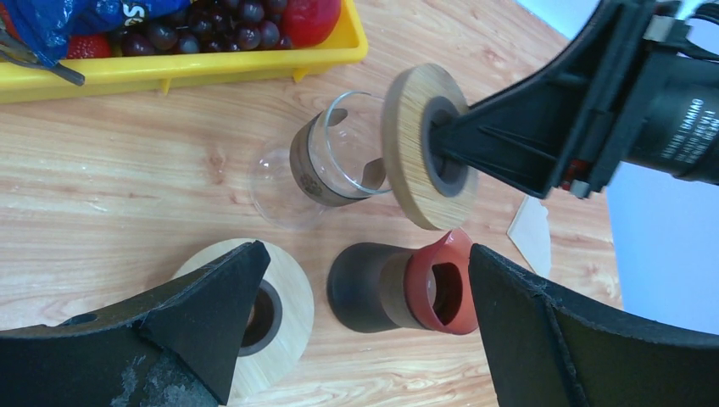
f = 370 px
<question>Tell me whether the blue snack bag near [48, 20] sits left of the fingers. Reply YES or NO.</question>
<answer>YES</answer>
<question>left/right distance from the fingertips to the yellow tray near [115, 75]</question>
<answer>Left 0.159 meters</answer>
<question>Would the gripper still be short of the yellow tray near [115, 75] after advancing 0.3 meters in the direction it points? Reply YES or NO.</question>
<answer>NO</answer>
<question>How far is the blue snack bag near [48, 20] from where the picture was taken?</question>
<answer>0.183 meters</answer>
